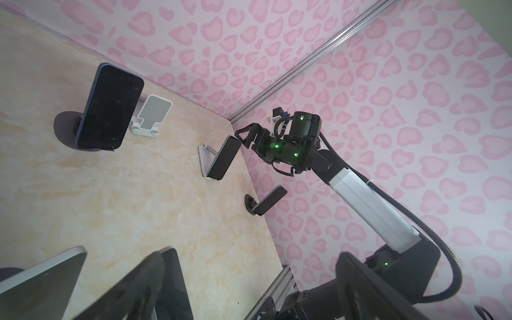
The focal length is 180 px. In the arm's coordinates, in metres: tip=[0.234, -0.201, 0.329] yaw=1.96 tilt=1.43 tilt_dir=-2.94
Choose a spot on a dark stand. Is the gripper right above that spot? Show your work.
Dark stand: at (66, 122)
Where the gripper would land: below the image
Error right in the image ≈ -0.154 m
Error up in the image ≈ 0.268 m
Image right, in the arm's axes = (cos(yaw), sin(yaw)) = (cos(1.96), sin(1.96)) = (-0.379, 0.925)
Image up, in the arm's axes = (-sin(yaw), cos(yaw)) = (-0.925, -0.379)
Move = error right × image right + error up × image up = -0.154 × (-0.379, 0.925) + 0.268 × (-0.925, -0.379) = (-0.190, -0.244) m
New position = tip + move = (0.234, -0.201) + (-0.190, -0.244) = (0.044, -0.445) m
Distance to move = √((-0.190)² + (-0.244)²) = 0.309 m
Lined up (within 0.02 m)? 0.309 ≥ 0.02, so no
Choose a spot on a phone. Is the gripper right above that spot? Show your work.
Phone: at (116, 90)
Where the gripper would land: below the image
Error right in the image ≈ -0.125 m
Error up in the image ≈ 0.269 m
Image right, in the arm's axes = (cos(yaw), sin(yaw)) = (cos(1.96), sin(1.96)) = (-0.379, 0.925)
Image up, in the arm's axes = (-sin(yaw), cos(yaw)) = (-0.925, -0.379)
Move = error right × image right + error up × image up = -0.125 × (-0.379, 0.925) + 0.269 × (-0.925, -0.379) = (-0.201, -0.218) m
New position = tip + move = (0.234, -0.201) + (-0.201, -0.218) = (0.033, -0.419) m
Distance to move = √((-0.201)² + (-0.218)²) = 0.297 m
Lined up (within 0.02 m)? 0.297 ≥ 0.02, so no
